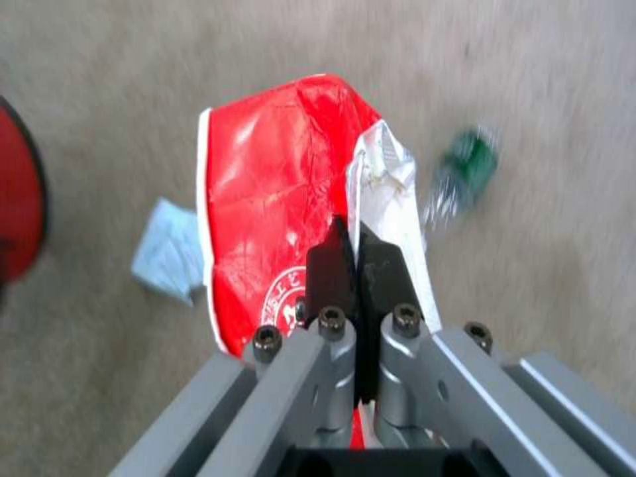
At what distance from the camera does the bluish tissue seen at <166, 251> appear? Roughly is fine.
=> 415 millimeters
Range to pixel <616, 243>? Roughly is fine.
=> 424 millimeters
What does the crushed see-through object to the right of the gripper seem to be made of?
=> clear plastic
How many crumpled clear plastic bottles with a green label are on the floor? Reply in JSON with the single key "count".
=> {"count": 1}
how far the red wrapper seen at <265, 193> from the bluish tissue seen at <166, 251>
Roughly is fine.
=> 314 millimeters
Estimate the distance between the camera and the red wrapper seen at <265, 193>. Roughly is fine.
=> 152 millimeters
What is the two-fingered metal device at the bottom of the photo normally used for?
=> gripping and picking up objects
